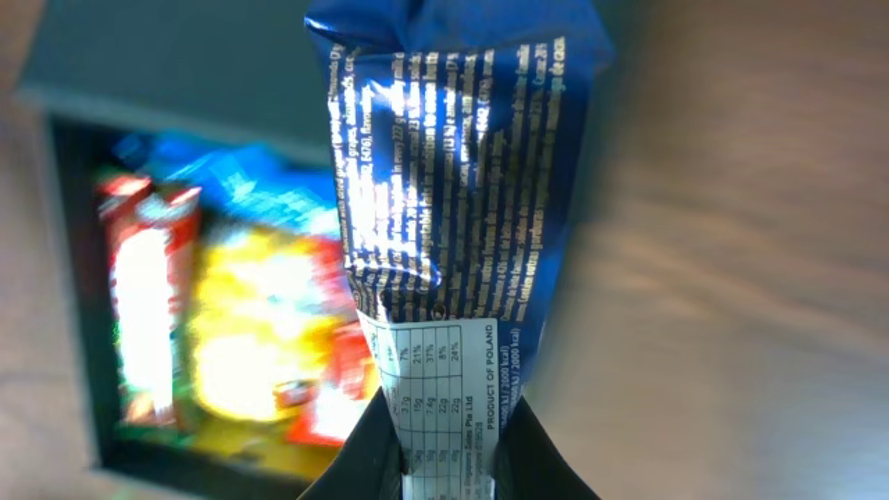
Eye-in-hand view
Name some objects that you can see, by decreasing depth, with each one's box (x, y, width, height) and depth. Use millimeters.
- yellow snack package: [188, 222, 166, 200]; 220 mm
- dark green box: [19, 0, 310, 500]; 152 mm

